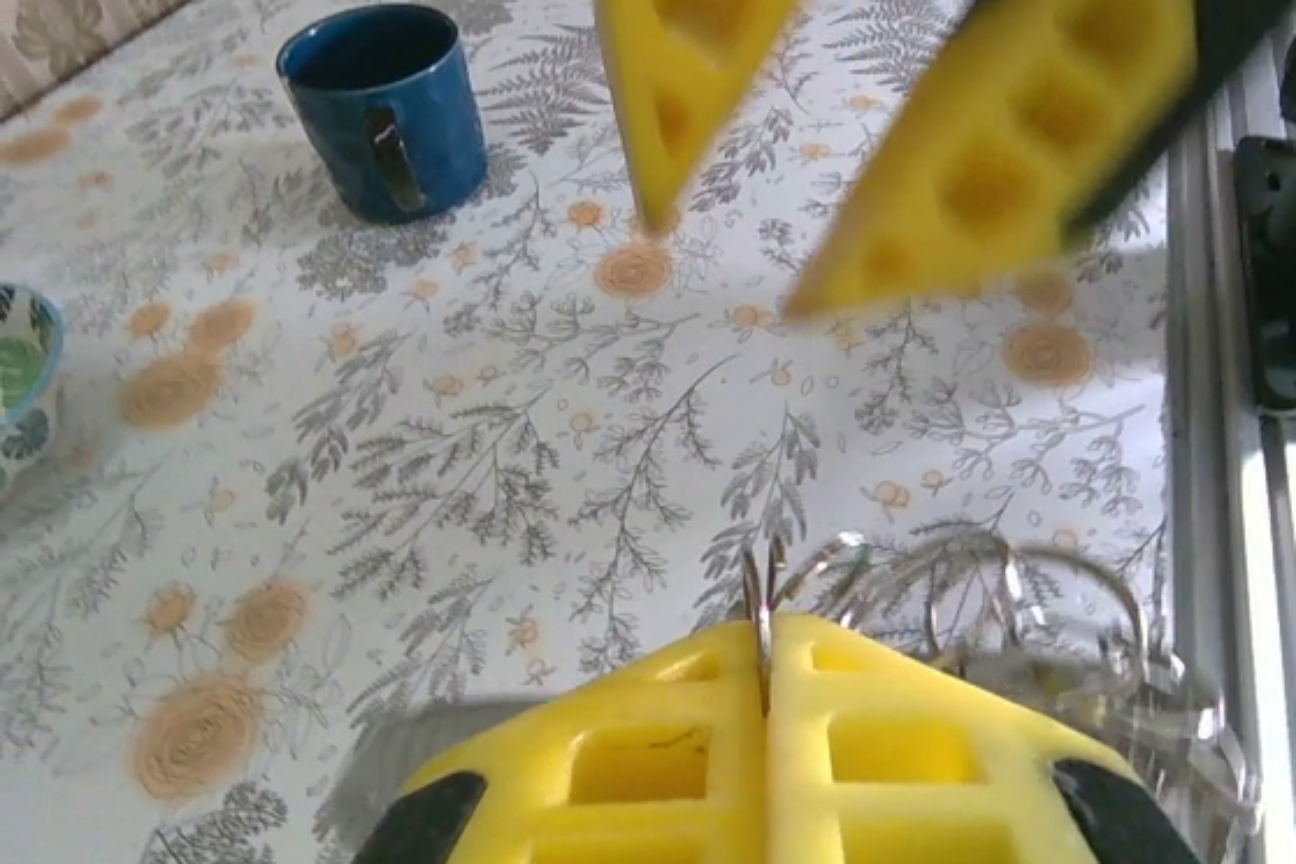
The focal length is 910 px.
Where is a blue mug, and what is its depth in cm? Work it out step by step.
Position in the image: (396, 180)
Opposite edges: (308, 134), (472, 92)
Size in the image = √((472 - 308)² + (134 - 92)²) = 169 px
Real size ≈ 8.2 cm
Depth = focal length × real size / size in the image = 910 × 8.2 / 169 = 44.2 cm
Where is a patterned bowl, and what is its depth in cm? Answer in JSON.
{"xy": [29, 319], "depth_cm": 38.0}
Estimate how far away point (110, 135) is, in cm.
55.8
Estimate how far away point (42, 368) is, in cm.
38.6
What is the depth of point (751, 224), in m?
0.479
